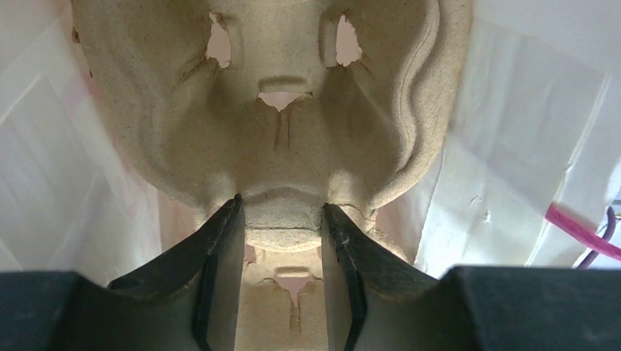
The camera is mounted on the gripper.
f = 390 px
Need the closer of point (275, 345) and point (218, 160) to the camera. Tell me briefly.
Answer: Of the two, point (275, 345) and point (218, 160), the one nearest the camera is point (218, 160).
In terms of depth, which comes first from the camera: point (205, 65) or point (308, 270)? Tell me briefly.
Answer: In the depth comparison of point (205, 65) and point (308, 270), the closer one is point (205, 65).
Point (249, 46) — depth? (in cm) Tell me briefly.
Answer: The camera sees point (249, 46) at a depth of 13.6 centimeters.
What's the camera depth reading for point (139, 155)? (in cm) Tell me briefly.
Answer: Point (139, 155) is at a depth of 12.2 centimeters.
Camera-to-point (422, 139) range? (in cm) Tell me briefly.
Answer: Along the camera's viewing axis, point (422, 139) is 12.5 centimeters out.
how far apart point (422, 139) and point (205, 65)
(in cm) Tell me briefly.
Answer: Point (205, 65) lies at a distance from point (422, 139) of about 7.7 centimeters.
